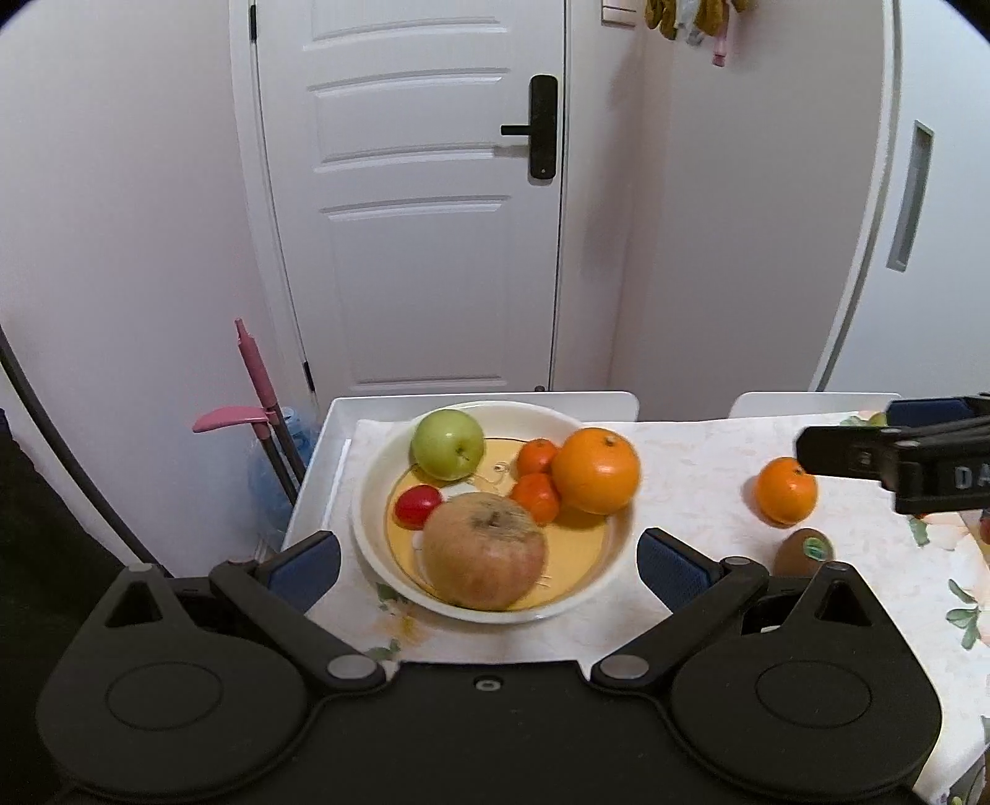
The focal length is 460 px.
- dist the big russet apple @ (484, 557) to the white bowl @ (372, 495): 0.122 m
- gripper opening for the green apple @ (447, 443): 0.056 m
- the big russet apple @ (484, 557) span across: 0.071 m
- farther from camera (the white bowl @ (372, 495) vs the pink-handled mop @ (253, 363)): The pink-handled mop
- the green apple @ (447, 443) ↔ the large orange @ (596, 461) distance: 0.107 m
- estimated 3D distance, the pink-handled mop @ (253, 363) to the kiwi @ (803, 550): 0.541 m
